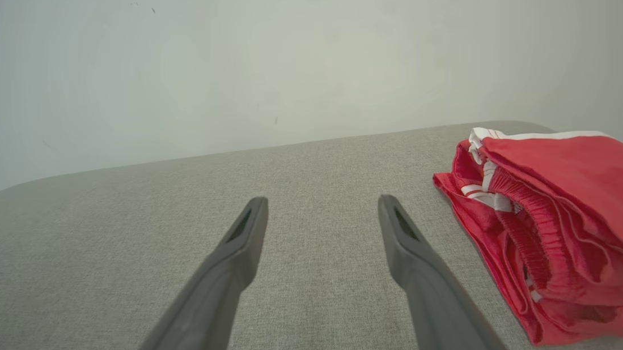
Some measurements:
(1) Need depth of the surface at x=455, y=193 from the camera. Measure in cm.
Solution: It's about 24.9 centimetres away.
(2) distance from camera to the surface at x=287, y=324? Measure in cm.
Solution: Somewhere near 18.6 centimetres.
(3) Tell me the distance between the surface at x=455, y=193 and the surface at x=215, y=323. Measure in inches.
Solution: It's about 9.6 inches.
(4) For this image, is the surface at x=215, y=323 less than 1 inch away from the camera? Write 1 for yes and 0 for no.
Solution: 0
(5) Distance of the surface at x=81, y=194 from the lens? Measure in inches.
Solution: Roughly 16.1 inches.
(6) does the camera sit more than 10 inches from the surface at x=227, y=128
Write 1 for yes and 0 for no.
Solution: 1
